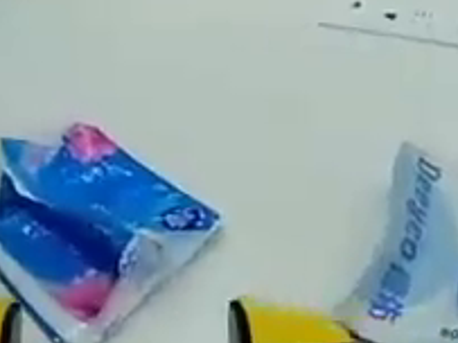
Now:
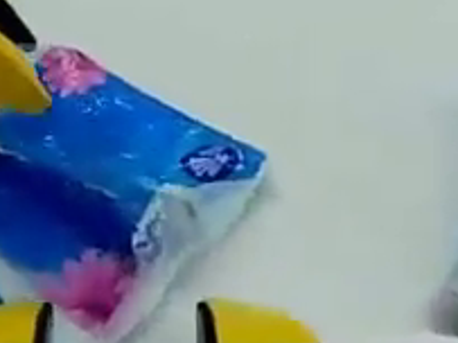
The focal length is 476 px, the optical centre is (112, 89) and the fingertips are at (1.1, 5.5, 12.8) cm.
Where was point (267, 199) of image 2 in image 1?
[219, 245]
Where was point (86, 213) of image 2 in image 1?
[91, 245]
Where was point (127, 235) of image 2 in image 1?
[116, 262]
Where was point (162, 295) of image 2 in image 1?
[138, 303]
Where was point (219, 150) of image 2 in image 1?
[188, 210]
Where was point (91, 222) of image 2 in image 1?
[94, 251]
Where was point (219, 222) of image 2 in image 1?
[180, 258]
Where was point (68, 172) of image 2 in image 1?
[83, 216]
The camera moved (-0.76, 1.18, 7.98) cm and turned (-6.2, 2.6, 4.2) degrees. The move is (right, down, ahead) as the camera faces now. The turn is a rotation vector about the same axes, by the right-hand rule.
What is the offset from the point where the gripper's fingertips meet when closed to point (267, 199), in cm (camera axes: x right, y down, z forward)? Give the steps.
Same point in image 1: (219, 245)
Lens distortion: noticeable, but triangulation still works here
Corrected for the turn = (219, 245) rotated by (6.2, -2.6, -4.2) degrees = (203, 181)
Disparity in x = 203 - 267 = -64 px
Pixels from centre = 203 - 112 = 91 px
Depth = (focal length * move right - pixels from centre * move ahead) / disparity = (476 * (-0.76) - 91 * 7.98) / (-64) = (-361.76 - 726.18) / (-64) = -1087.94 / (-64) = 17.0 cm
Right of the camera: about 5.9 cm
Down from the camera: about 4.2 cm
From the fingertips = (right, down, depth) - fingertips = (5.9, 4.2, 17.0) - (1.1, 5.5, 12.8) = (4.8, -1.3, 4.2) cm
Between the fingers? no
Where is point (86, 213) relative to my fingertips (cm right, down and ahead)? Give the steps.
Same point in image 1: (91, 245)
Lens distortion: too large to triangulate
Estimated depth: about 16.0 cm
Right of the camera = (x - centre x) * depth / focal length = (86 - 112) * 16.0 / 476 = -0.9 cm
Down from the camera = (y - centre y) * depth / focal length = (213 - 89) * 16.0 / 476 = 4.2 cm
From the fingertips = (right, down, depth) - fingertips = (-0.9, 4.2, 16.0) - (1.1, 5.5, 12.8) = (-2.0, -1.3, 3.2) cm
Between the fingers? no
